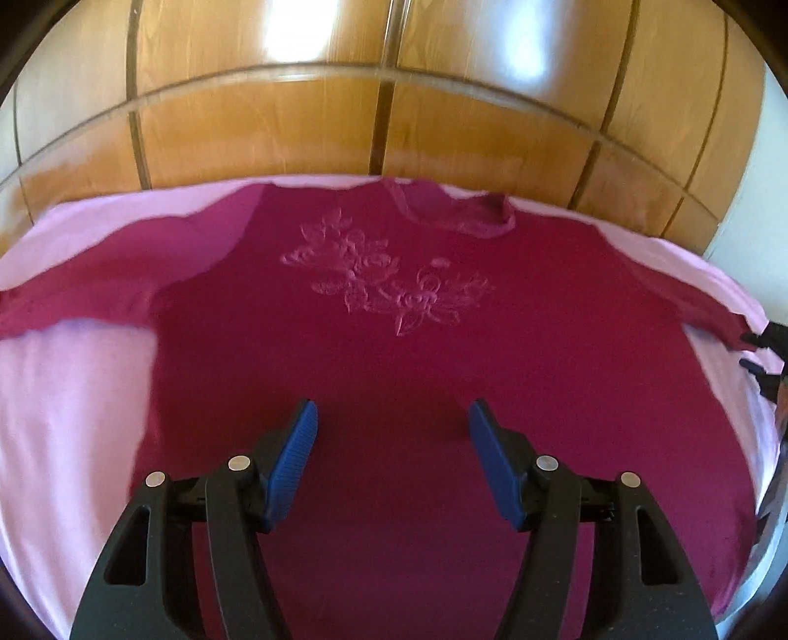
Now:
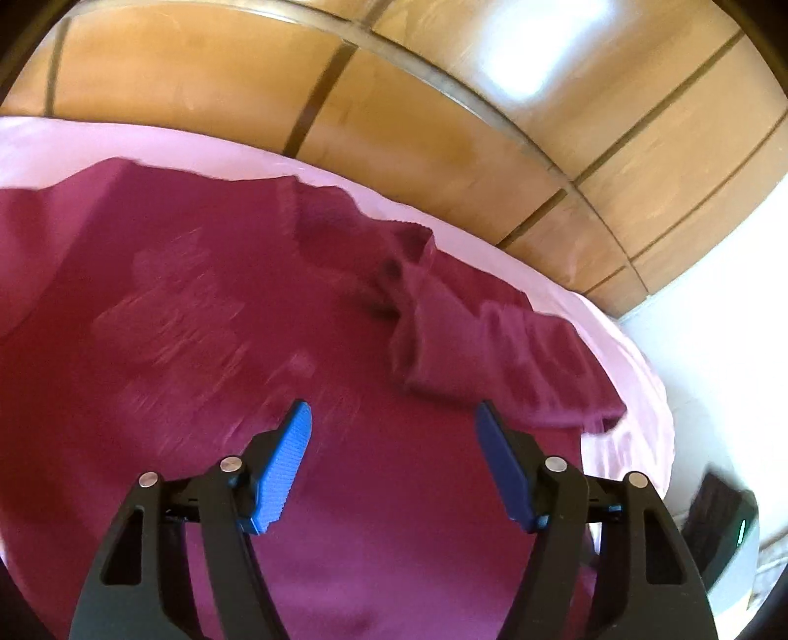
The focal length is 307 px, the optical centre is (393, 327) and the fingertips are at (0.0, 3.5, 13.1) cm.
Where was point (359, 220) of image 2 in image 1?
[449, 195]
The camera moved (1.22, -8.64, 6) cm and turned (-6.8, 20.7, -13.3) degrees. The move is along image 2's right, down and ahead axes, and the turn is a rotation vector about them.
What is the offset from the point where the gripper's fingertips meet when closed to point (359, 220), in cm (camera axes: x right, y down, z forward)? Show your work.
Match in image 1: (449, 195)
Lens distortion: too large to triangulate
Depth by eye ≈ 23.9 cm
Right of the camera ≈ -2.8 cm
Down from the camera ≈ -8.8 cm
From the fingertips = (right, down, depth) - fingertips = (-2.8, -8.8, 23.9) - (0.0, 3.5, 13.1) = (-2.8, -12.3, 10.8) cm
If I closed now, would that point be between the fingertips? no
